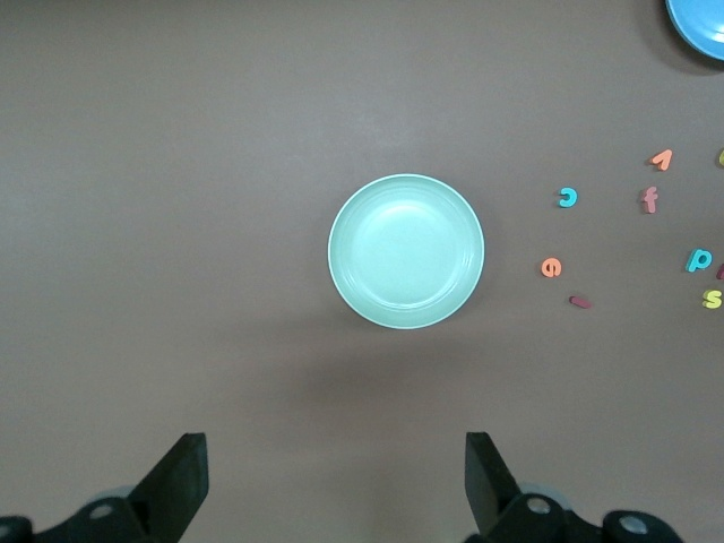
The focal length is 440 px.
Query: Estimate the distance from the camera to point x=419, y=339.
Result: 23.5 in.
Query: Which of point x=341, y=87 and point x=663, y=501 is at the greater distance from the camera?
Result: Point x=663, y=501.
Query: From where this photo was taken, how far away is point x=109, y=298?
Result: 23.2 in.
Query: From the camera, how far is point x=472, y=152?
Result: 22.1 in.
Query: Estimate the camera's range to point x=82, y=447.
Result: 24.5 in.
Query: Need depth of point x=242, y=96 from the camera.
Result: 21.7 in.
Query: I'd like to know the distance between point x=663, y=501 and point x=472, y=152.
Result: 22.6 in.
